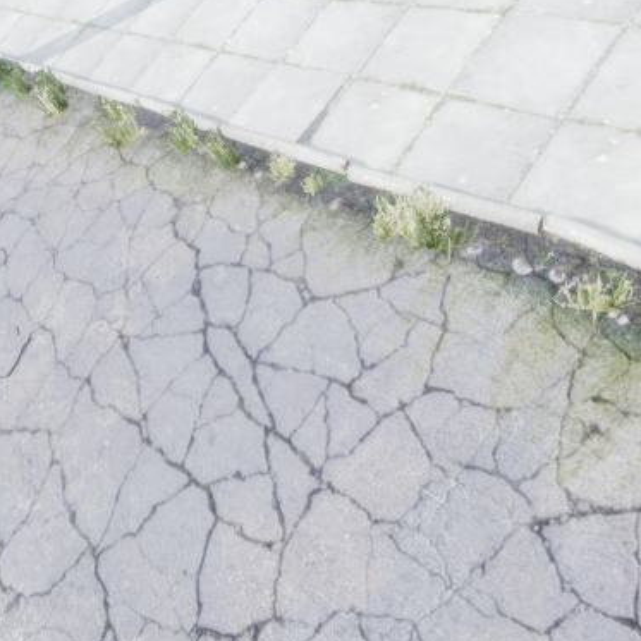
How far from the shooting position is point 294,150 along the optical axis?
5.28 metres

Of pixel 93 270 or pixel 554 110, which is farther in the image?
pixel 93 270

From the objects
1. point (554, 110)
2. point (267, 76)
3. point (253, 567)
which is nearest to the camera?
point (253, 567)

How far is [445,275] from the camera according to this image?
4.42 m

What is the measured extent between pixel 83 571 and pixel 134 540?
52 cm

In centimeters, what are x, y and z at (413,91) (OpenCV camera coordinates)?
(81, -213, 534)

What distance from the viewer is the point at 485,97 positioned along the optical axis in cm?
502

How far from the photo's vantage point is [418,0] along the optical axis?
5.86 m

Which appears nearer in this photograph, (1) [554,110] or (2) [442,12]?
(1) [554,110]

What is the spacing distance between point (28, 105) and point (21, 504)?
5900mm

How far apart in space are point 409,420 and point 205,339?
1893 millimetres

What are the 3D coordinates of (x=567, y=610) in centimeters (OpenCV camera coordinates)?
(132, 161, 332)

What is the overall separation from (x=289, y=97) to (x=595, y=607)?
16.3 feet

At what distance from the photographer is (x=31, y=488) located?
15.2 feet

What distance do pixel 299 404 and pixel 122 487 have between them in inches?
65.2

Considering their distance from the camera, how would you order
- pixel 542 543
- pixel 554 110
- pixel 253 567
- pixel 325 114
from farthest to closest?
pixel 325 114
pixel 554 110
pixel 253 567
pixel 542 543

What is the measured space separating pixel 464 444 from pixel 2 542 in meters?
3.96

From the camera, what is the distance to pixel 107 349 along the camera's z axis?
507 cm

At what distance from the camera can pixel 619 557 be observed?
3369 mm

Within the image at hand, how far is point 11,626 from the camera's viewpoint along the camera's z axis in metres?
4.11

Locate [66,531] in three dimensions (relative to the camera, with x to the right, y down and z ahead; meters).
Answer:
(-2.16, 1.79, 4.35)

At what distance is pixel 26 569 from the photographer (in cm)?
429

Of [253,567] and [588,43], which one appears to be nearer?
[253,567]
